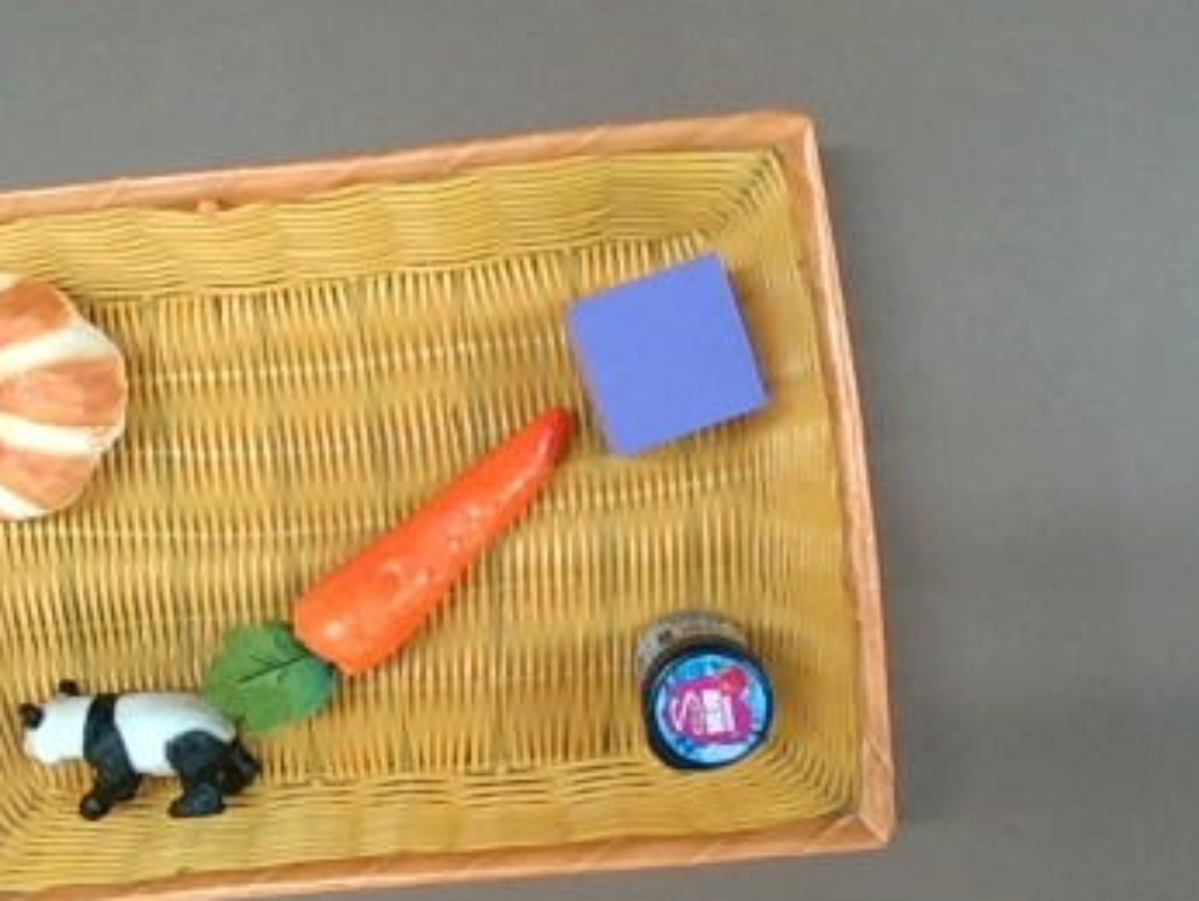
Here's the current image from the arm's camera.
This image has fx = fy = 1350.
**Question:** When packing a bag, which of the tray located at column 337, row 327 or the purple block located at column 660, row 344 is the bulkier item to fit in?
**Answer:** the tray

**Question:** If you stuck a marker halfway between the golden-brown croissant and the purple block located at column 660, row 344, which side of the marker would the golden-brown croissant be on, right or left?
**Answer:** left

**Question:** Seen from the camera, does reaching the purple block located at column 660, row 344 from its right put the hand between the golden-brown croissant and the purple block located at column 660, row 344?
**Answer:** no

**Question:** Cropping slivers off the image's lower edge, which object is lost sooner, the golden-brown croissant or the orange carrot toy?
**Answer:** the orange carrot toy

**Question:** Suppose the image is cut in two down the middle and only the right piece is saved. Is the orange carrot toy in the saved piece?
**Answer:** no

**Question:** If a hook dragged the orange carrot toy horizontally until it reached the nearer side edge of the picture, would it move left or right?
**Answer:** left

